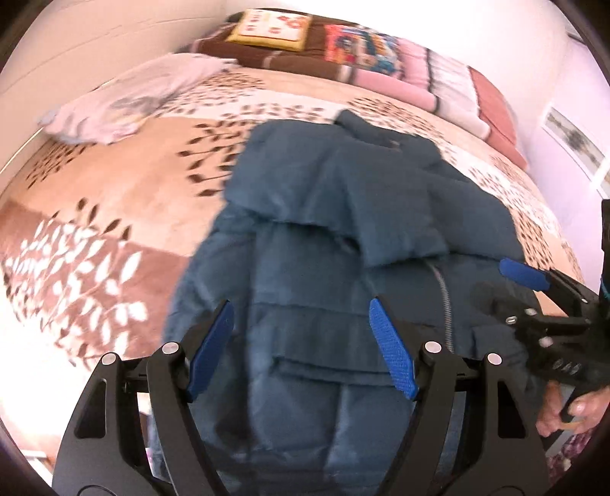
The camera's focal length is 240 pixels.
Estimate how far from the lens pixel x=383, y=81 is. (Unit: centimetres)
roughly 72.4 cm
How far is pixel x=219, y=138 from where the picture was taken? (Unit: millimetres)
roughly 359 mm
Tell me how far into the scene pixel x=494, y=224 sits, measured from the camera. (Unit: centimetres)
roughly 31.6 cm
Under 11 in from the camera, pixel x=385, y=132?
no
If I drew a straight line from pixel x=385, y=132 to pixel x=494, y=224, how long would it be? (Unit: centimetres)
roughly 28.8 cm
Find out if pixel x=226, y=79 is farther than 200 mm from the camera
yes
